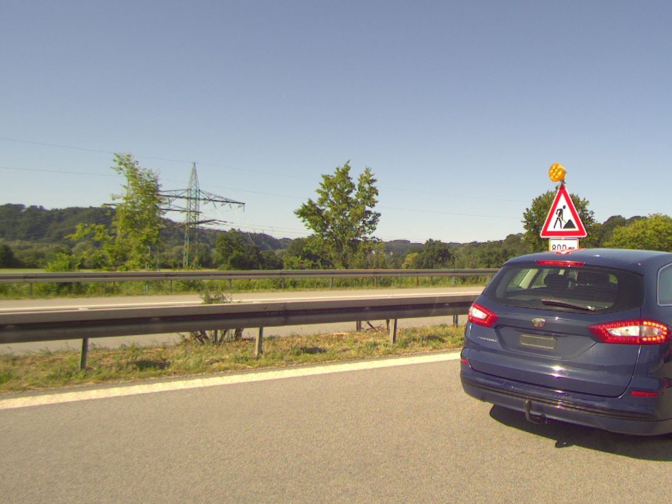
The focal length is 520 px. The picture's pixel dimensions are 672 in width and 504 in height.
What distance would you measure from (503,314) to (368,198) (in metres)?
24.0

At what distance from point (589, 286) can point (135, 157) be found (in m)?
21.8

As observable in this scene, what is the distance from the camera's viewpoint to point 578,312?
3.52 metres

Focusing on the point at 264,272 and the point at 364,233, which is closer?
the point at 264,272

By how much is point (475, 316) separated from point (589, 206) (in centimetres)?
4003

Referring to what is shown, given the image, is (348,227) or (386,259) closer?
(386,259)

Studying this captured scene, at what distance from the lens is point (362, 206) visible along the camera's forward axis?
2691 cm

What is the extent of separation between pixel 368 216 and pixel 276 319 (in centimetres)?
2219

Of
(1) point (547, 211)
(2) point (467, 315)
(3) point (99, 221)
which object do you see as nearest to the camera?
(2) point (467, 315)

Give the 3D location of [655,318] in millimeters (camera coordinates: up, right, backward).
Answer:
(-456, 2253, -3410)

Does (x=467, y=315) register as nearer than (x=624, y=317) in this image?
No

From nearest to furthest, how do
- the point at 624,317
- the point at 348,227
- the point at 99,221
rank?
1. the point at 624,317
2. the point at 99,221
3. the point at 348,227

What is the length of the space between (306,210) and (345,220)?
2192 mm

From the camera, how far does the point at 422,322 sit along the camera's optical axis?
33.4 ft

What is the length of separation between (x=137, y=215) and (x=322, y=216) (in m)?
9.58

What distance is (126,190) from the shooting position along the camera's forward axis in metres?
22.6

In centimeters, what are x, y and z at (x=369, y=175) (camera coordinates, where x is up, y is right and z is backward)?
(409, 192, -2887)

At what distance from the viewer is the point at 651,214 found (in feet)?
139

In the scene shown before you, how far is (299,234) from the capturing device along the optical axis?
95.2 feet

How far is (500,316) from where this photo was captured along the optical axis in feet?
12.8

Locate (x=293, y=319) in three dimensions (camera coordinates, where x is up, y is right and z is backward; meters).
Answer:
(-0.84, -0.53, -6.83)

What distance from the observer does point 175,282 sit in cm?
2201

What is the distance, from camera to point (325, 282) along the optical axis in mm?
24049
